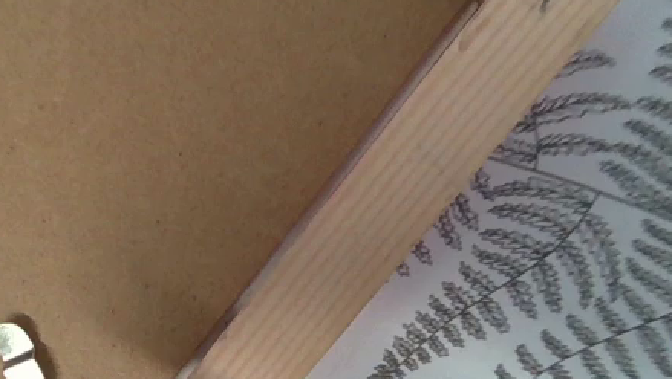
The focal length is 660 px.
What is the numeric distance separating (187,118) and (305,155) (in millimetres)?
23

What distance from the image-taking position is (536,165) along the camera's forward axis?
12.5 cm

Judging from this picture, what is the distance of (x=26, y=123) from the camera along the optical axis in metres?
0.120

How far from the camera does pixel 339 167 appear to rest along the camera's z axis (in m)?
0.120

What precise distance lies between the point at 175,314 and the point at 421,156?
0.054 m

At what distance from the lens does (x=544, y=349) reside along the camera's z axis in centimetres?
12.6

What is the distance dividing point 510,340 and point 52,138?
94 mm

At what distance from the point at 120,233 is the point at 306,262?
0.123 feet

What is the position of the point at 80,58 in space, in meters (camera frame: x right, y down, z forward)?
(-0.048, -0.025, 0.119)

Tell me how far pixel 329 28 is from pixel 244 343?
5.8 centimetres

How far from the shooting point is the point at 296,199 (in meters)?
0.121

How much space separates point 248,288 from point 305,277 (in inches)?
0.50

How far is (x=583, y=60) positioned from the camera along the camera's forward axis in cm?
12.4

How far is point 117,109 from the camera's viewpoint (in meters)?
0.120

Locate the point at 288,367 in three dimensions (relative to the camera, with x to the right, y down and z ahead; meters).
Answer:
(-0.009, 0.031, 0.114)

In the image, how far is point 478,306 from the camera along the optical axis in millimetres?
126

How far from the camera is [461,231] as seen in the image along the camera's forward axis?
0.126 m

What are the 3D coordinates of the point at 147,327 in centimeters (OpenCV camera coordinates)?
(-3.7, 2.7, 12.3)
